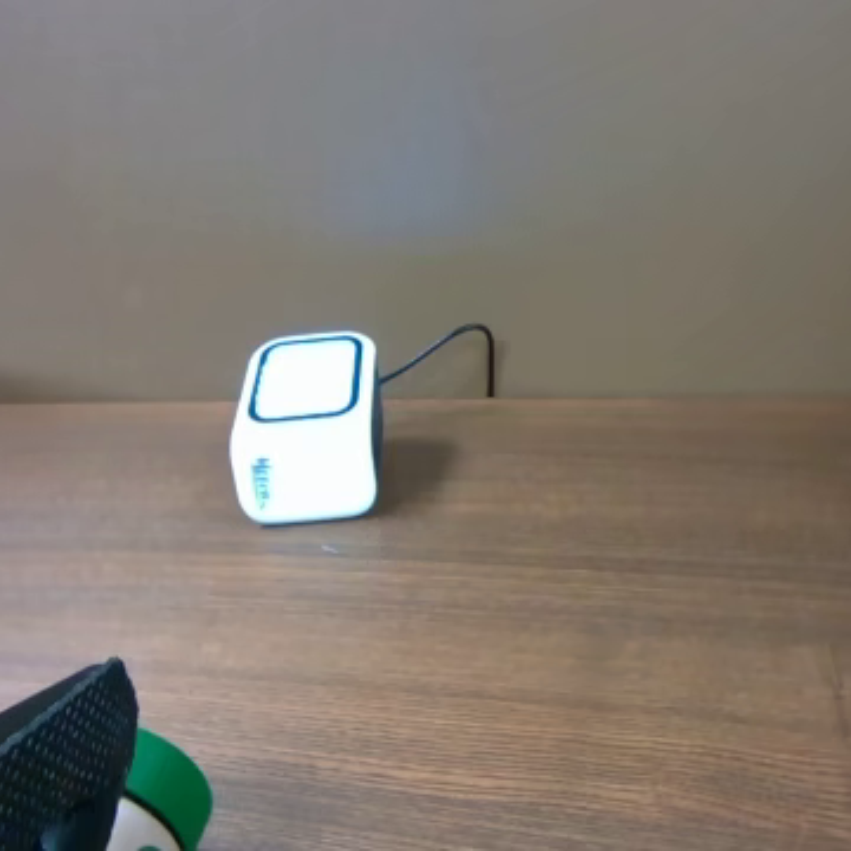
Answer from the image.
sideways offset the white rounded-square barcode scanner at (308, 426) vs gripper
[A] 12 cm left
[B] 12 cm right
Answer: A
In gripper-forward terms, how far away is the white rounded-square barcode scanner at (308, 426) from the tips?
[A] 77 cm
[B] 37 cm
Answer: B
